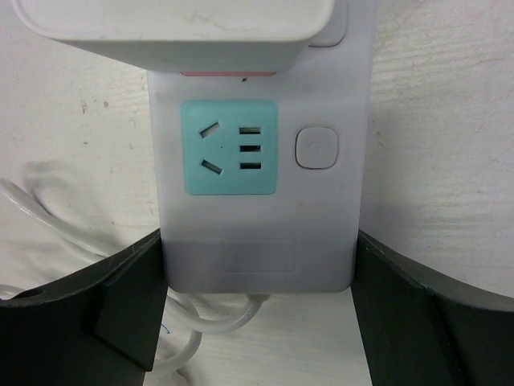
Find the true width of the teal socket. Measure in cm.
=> 3.4
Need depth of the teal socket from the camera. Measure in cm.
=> 11.3
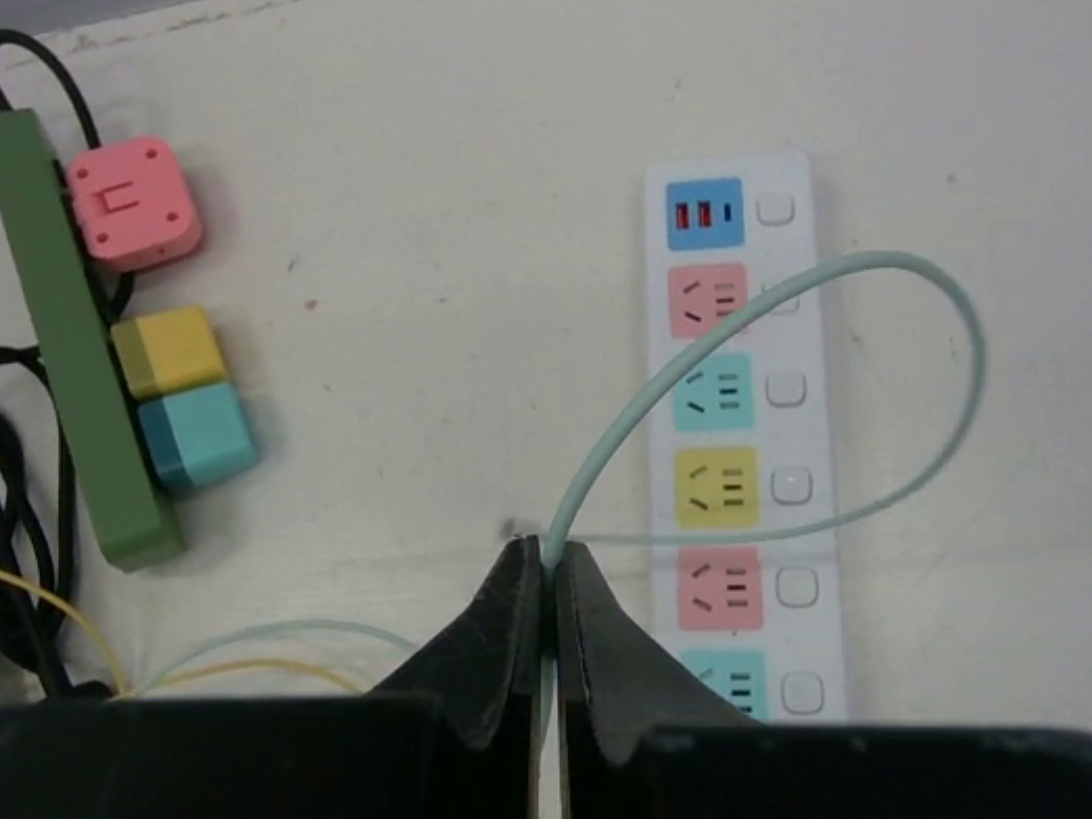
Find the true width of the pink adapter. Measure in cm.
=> 5.7
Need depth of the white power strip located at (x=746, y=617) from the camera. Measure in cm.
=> 33.5
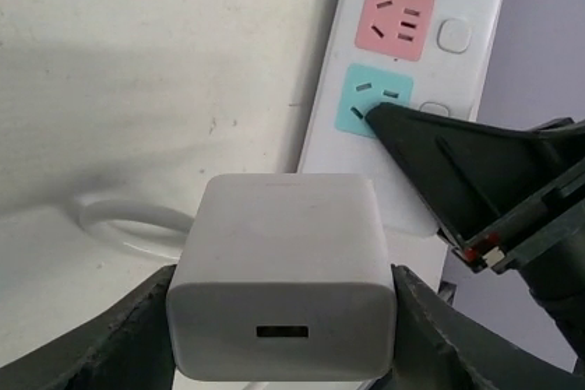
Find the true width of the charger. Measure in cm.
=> 4.8
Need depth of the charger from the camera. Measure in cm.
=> 11.7
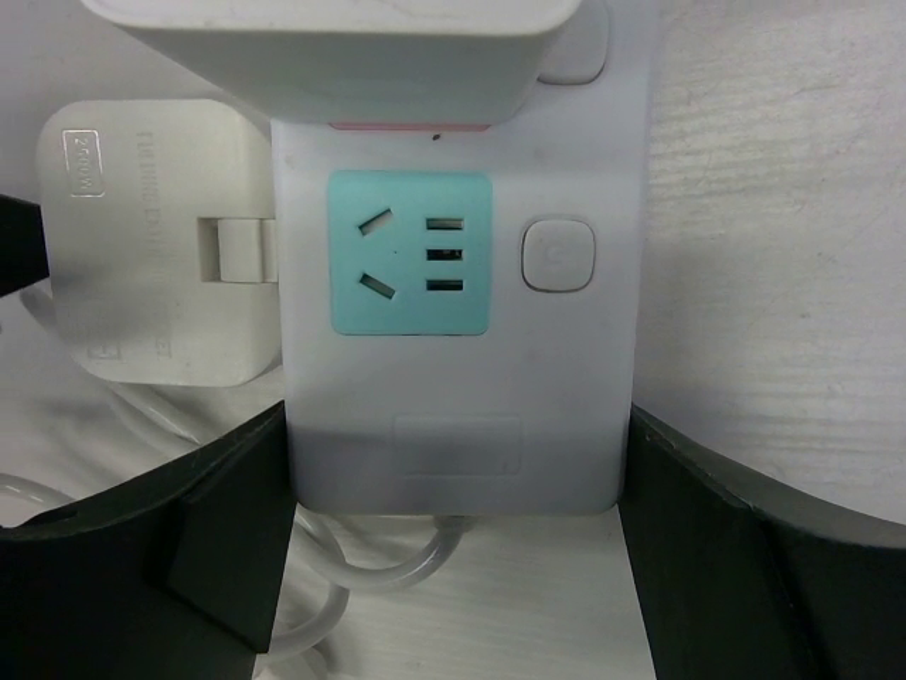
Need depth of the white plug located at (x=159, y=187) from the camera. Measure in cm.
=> 12.5
